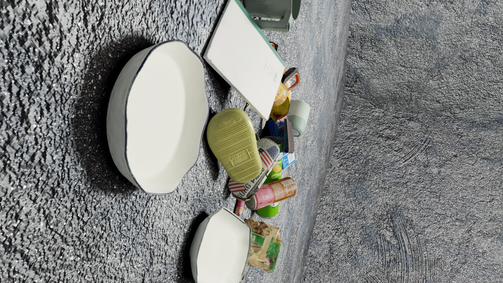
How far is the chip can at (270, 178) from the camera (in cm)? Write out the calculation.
Edge pixels: (282, 142), (261, 217)
True size parallel to the image plane ≈ 22.7 cm
Size in pixels = √((282 − 261)² + (217 − 142)²) = 78 px
Focal length ≈ 360 px
Depth = focal length × true size ÷ size in pixels = 360 × 22.7 ÷ 78 = 104.8 cm
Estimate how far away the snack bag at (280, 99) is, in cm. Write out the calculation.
Edge pixels: (286, 87), (275, 122)
True size parallel to the image plane ≈ 10.8 cm
Size in pixels = √((286 − 275)² + (122 − 87)²) = 37 px
Depth = focal length × true size ÷ size in pixels = 360 × 10.8 ÷ 37 = 105.1 cm
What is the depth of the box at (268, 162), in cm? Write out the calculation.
Edge pixels: (277, 137), (234, 197)
True size parallel to the image plane ≈ 17.3 cm
Size in pixels = √((277 − 234)² + (197 − 137)²) = 74 px
Depth = focal length × true size ÷ size in pixels = 360 × 17.3 ÷ 74 = 84.2 cm
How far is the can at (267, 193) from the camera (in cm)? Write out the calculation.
Edge pixels: (245, 202), (296, 183)
True size parallel to the image plane ≈ 14.8 cm
Size in pixels = √((296 − 245)² + (202 − 183)²) = 54 px
Depth = focal length × true size ÷ size in pixels = 360 × 14.8 ÷ 54 = 98.7 cm
